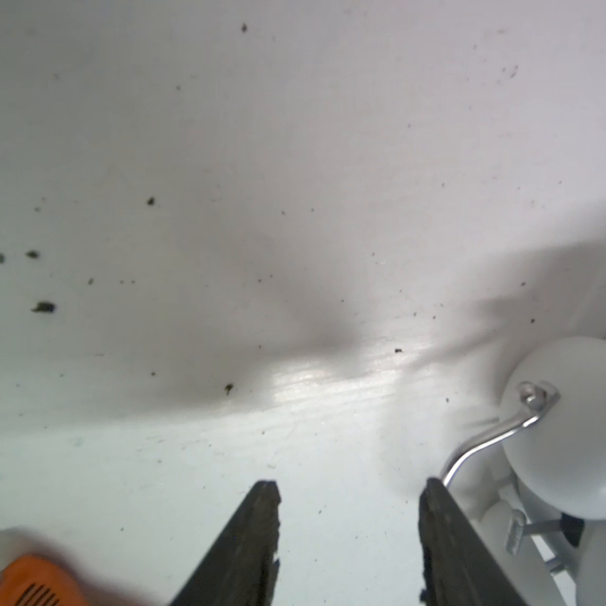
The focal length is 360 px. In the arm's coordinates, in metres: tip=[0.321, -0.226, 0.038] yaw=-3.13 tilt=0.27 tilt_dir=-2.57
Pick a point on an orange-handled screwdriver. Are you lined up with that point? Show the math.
Orange-handled screwdriver: pixel (28, 586)
Where the gripper would land: (331, 422)
Error right in the image ~ -0.093 m
Error up in the image ~ -0.032 m
Image right, in the arm's axes = (cos(yaw), sin(yaw)) = (cos(-3.13), sin(-3.13)) = (-1.000, -0.012)
Image up, in the arm's axes = (-sin(yaw), cos(yaw)) = (0.012, -1.000)
Move = error right * image right + error up * image up = -0.093 * (-1.000, -0.012) + (-0.032) * (0.012, -1.000) = (0.093, 0.033) m
Target = tip + move = (0.321, -0.226) + (0.093, 0.033) = (0.414, -0.193) m
Length of the move = sqrt(0.093**2 + 0.033**2) = 0.099 m
Lined up (within 0.02 m)? 0.099 >= 0.02, so no
